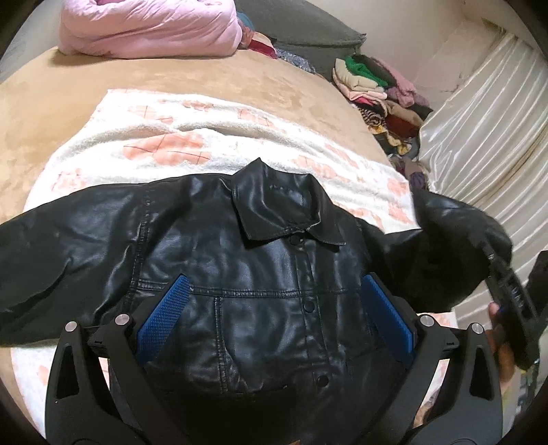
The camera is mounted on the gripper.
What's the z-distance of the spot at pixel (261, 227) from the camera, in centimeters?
That's 28.7 cm.
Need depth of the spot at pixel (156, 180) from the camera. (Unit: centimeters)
The depth is 26.6 cm.
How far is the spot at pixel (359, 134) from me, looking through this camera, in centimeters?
The camera is 88.2 cm from the spot at pixel (359, 134).
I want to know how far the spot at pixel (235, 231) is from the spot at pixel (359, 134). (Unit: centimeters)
Best guess: 86.3 cm.
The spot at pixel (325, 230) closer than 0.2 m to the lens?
No
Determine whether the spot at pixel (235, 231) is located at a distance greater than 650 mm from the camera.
No
